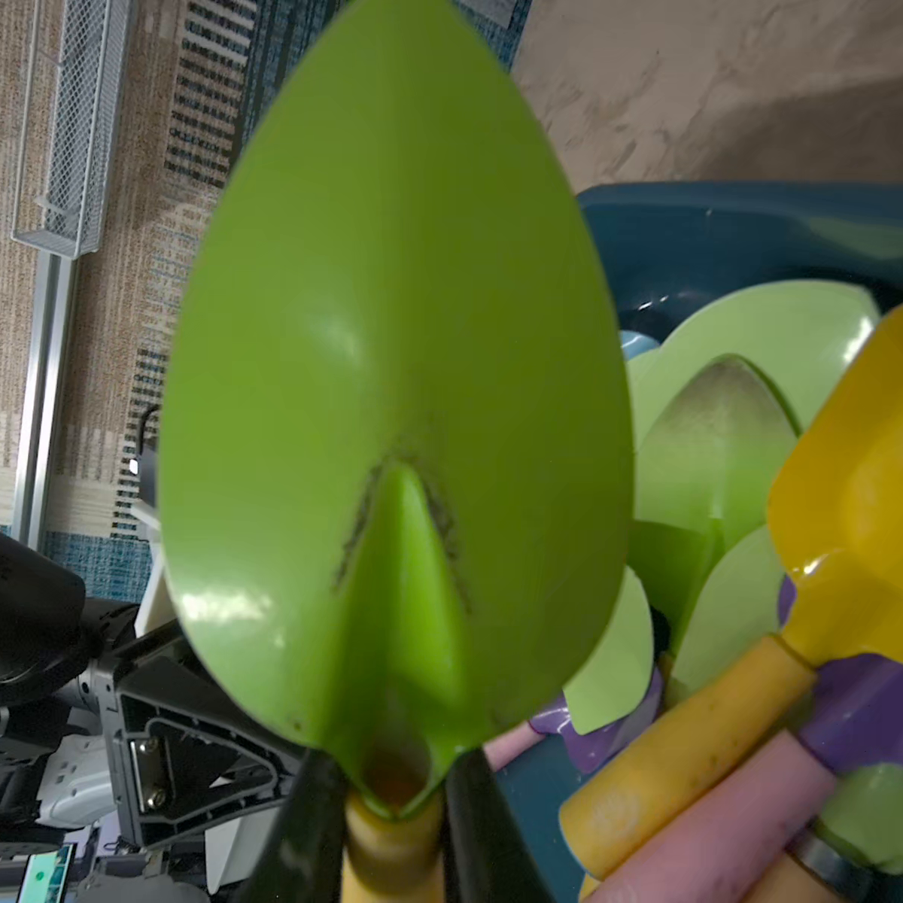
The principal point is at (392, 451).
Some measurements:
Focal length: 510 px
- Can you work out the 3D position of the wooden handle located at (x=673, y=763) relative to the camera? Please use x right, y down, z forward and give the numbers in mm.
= 95, 99, 170
